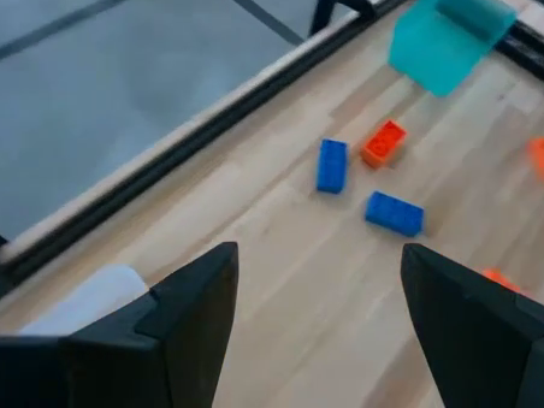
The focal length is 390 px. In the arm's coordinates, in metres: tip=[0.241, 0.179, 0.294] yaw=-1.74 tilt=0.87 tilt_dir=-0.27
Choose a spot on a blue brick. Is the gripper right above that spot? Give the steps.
Blue brick: at (391, 213)
Spot straight below the gripper: (265, 370)
Error right in the image ≈ 0.137 m
Error up in the image ≈ 0.165 m
Image right, in the arm's axes = (cos(yaw), sin(yaw)) = (cos(-1.74), sin(-1.74)) = (-0.168, -0.986)
Image up, in the arm's axes = (-sin(yaw), cos(yaw)) = (0.986, -0.168)
Move = error right × image right + error up × image up = 0.137 × (-0.168, -0.986) + 0.165 × (0.986, -0.168) = (0.140, -0.163) m
Goal = tip + move = (0.241, 0.179) + (0.140, -0.163) = (0.381, 0.016) m
Length of the move = √(0.140² + (-0.163)²) = 0.215 m
Lined up (within 0.02 m)? 0.215 ≥ 0.02, so no
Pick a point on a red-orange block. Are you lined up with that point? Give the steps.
Red-orange block: at (380, 147)
Spot straight below the gripper: (265, 370)
Error right in the image ≈ 0.134 m
Error up in the image ≈ 0.255 m
Image right, in the arm's axes = (cos(yaw), sin(yaw)) = (cos(-1.74), sin(-1.74)) = (-0.168, -0.986)
Image up, in the arm's axes = (-sin(yaw), cos(yaw)) = (0.986, -0.168)
Move = error right × image right + error up × image up = 0.134 × (-0.168, -0.986) + 0.255 × (0.986, -0.168) = (0.229, -0.175) m
Goal = tip + move = (0.241, 0.179) + (0.229, -0.175) = (0.470, 0.004) m
Length of the move = √(0.229² + (-0.175)²) = 0.288 m
Lined up (within 0.02 m)? 0.288 ≥ 0.02, so no
